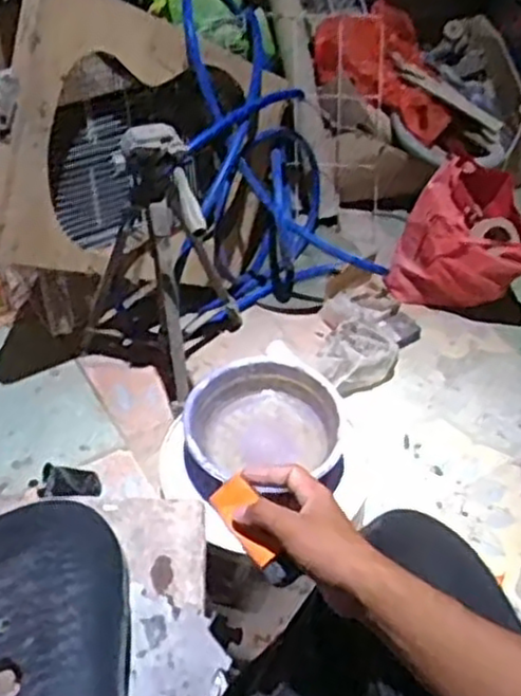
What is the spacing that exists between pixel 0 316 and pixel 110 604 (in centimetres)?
99.9

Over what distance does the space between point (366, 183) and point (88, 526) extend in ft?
3.999

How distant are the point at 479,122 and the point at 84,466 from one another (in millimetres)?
1076

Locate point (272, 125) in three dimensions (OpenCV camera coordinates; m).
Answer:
(0.025, -0.446, 1.564)

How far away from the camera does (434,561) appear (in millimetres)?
617

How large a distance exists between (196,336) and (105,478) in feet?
1.114

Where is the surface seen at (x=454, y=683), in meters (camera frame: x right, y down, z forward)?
(0.130, 0.225, 0.507)

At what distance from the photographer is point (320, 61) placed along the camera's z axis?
168.9 cm

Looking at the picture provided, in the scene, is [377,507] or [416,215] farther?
[416,215]

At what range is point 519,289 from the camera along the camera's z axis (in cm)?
165.4

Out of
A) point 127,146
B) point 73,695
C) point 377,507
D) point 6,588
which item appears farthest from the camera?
point 377,507

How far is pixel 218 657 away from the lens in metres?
0.726

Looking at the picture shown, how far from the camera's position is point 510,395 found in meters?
1.478

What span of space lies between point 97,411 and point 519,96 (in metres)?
1.299

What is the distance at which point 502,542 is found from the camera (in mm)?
1252

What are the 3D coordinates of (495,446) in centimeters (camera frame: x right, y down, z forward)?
(43.1, 18.2, 139.4)

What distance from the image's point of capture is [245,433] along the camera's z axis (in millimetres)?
1004

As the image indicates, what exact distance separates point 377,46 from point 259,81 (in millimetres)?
305

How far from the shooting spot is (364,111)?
5.429 ft

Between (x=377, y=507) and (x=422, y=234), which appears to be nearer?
(x=377, y=507)

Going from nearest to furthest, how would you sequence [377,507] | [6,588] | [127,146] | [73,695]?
[73,695] → [6,588] → [127,146] → [377,507]

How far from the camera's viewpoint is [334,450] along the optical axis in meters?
0.955

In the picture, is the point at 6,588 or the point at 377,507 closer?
the point at 6,588
